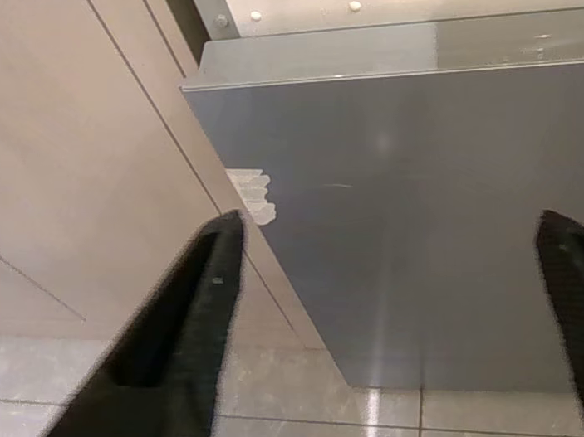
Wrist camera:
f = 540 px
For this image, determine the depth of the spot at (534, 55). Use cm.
Estimated at 36.5 centimetres.
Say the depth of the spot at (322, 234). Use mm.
About 582 millimetres from the camera.
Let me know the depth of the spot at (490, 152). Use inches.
That's 17.3 inches.
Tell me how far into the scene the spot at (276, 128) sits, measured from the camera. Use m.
I'd say 0.454 metres.
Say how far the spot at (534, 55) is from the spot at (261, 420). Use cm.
About 92.6 centimetres apart.
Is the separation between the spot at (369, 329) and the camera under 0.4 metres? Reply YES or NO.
NO.
